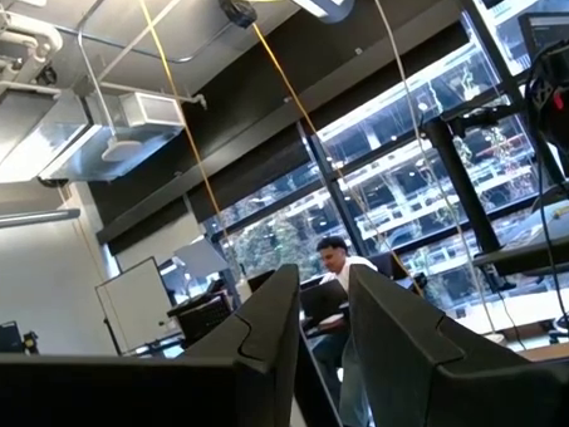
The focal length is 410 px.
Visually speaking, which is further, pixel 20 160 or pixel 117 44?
pixel 20 160

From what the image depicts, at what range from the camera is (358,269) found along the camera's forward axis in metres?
0.102

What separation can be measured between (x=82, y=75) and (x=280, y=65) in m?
1.409

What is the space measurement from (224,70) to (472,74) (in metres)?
1.900

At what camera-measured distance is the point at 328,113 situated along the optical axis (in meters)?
3.305

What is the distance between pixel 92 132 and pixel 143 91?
506mm

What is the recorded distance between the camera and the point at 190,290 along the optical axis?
140.61 inches

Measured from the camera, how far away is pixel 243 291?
1436 millimetres

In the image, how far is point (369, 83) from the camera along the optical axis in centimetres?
314.0

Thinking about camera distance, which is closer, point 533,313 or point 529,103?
point 529,103

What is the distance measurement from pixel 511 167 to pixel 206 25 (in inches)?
91.87

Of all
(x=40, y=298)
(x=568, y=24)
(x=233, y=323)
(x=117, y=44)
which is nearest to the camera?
(x=233, y=323)

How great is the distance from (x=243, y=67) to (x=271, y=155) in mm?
761

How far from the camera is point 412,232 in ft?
10.520

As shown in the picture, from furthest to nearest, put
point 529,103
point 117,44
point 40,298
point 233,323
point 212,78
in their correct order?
point 40,298, point 212,78, point 117,44, point 529,103, point 233,323

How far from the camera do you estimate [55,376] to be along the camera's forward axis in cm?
3.5

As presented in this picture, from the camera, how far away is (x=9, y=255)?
12.123 ft

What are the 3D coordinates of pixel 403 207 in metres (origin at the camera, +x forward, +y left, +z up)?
(3.215, -0.935, 0.045)

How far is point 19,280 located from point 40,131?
1.805 metres

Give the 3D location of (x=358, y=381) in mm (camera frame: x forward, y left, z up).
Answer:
(2555, -464, -1055)

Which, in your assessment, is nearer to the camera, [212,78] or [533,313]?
[533,313]

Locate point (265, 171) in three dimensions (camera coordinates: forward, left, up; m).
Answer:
(3.612, 0.170, 0.373)

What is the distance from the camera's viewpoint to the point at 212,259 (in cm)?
349.3
